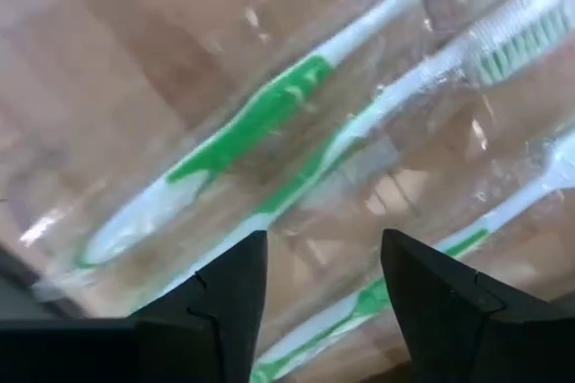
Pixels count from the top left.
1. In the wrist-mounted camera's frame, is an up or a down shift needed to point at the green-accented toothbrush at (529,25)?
Up.
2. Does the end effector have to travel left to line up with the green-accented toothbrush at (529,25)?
No.
